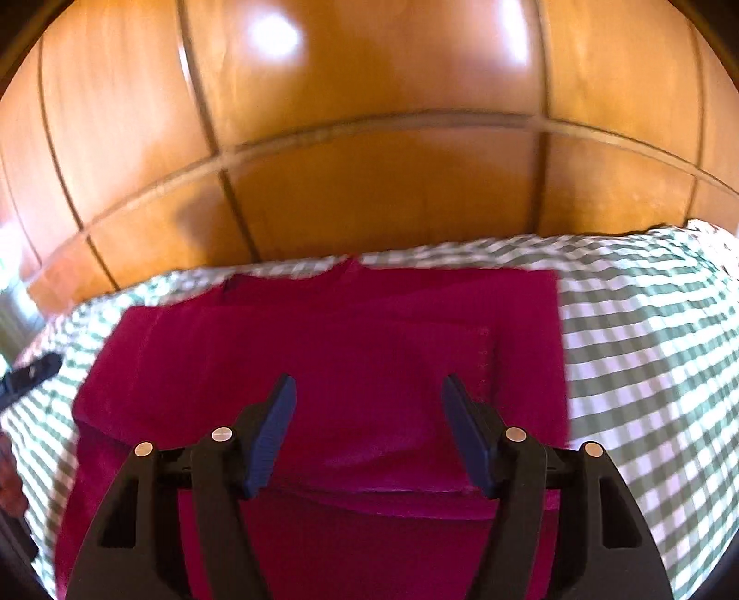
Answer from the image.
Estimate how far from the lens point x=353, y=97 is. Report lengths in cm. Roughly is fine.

24 centimeters.

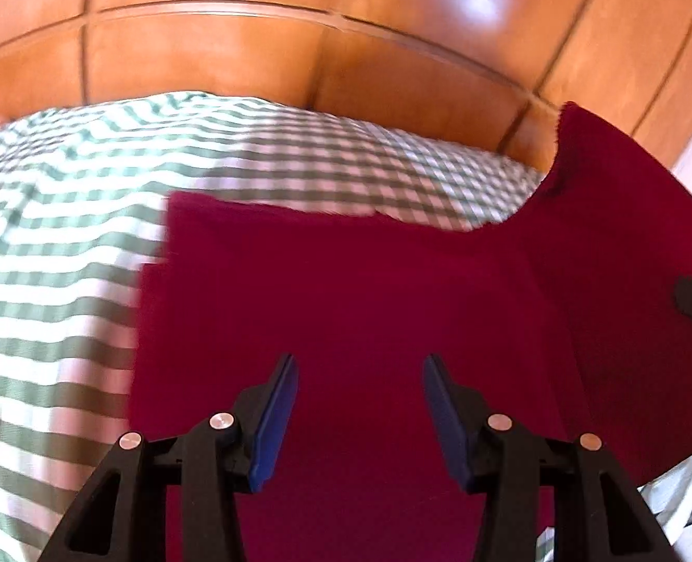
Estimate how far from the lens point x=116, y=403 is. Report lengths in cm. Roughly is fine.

13 centimeters.

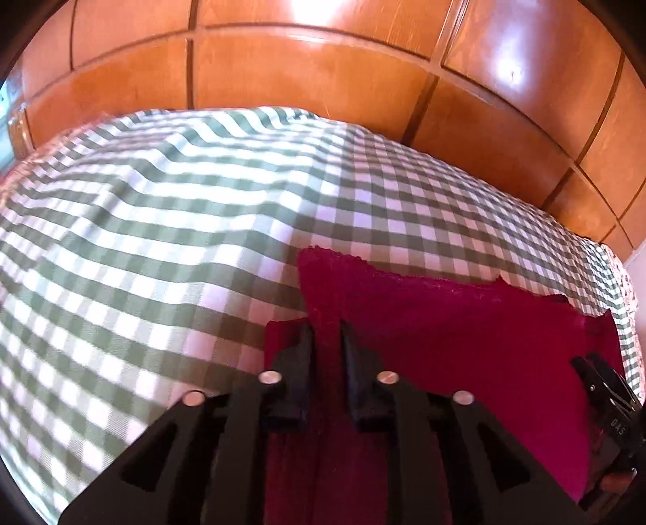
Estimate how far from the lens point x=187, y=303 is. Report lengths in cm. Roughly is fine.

12 centimeters.

